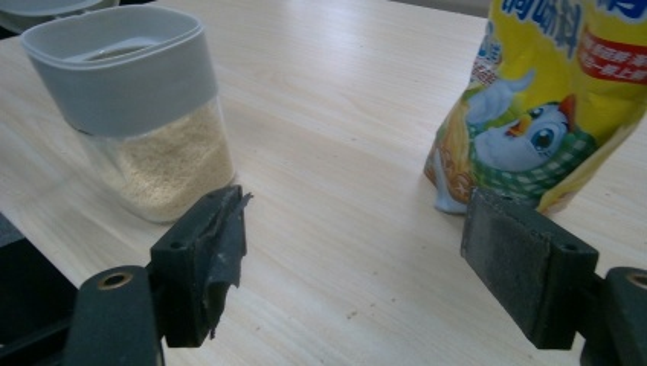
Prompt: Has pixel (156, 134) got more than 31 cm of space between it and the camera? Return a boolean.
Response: False

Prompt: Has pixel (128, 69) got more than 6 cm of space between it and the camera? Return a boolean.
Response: True

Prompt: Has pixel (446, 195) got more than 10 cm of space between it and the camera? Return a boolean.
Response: True

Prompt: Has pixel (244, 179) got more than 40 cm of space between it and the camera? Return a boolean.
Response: False

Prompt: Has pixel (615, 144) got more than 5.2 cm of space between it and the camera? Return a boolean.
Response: True

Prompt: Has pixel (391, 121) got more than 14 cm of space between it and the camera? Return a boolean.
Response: True

